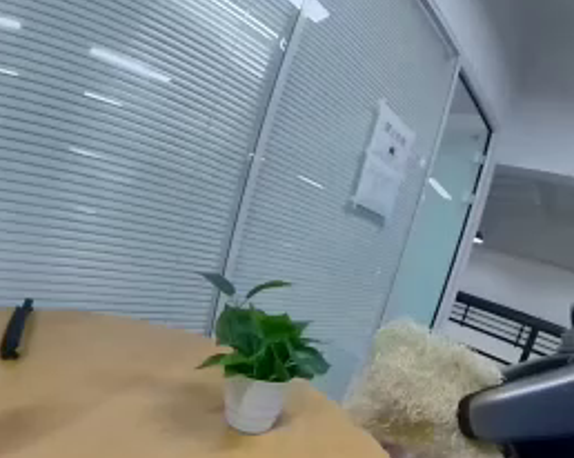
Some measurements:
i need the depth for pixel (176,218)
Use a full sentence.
In camera coordinates, pixel (176,218) has a depth of 97.5cm.
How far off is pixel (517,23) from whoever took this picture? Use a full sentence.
The estimated depth of pixel (517,23) from the camera is 201.4cm.
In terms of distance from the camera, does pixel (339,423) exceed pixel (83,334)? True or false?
false
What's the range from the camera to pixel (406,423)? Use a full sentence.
Along the camera's viewing axis, pixel (406,423) is 13.6cm out.
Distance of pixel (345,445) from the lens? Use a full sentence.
In this image, the depth of pixel (345,445) is roughly 44.2cm.
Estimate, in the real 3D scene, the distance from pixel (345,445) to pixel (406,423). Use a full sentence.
A string stretched from pixel (345,445) to pixel (406,423) would measure 39.1cm.
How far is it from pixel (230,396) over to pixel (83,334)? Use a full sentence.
Going straight from pixel (230,396) to pixel (83,334) covers 40.9cm.
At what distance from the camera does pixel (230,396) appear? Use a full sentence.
By my estimate, pixel (230,396) is 43.9cm from the camera.
